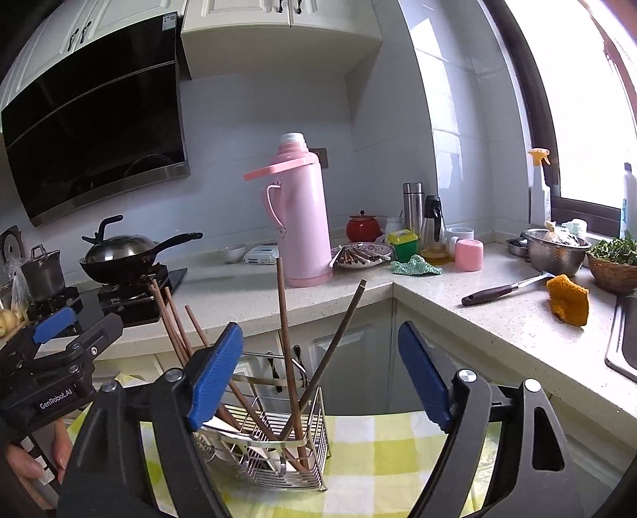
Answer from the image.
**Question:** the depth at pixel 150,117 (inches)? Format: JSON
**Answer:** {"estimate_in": 22.8}

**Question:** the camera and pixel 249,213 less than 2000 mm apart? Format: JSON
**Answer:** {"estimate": true}

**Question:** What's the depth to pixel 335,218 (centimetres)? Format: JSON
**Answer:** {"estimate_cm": 112.8}

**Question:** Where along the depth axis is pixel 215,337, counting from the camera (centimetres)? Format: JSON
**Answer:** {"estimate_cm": 44.6}

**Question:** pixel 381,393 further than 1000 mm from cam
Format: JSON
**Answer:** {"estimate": false}

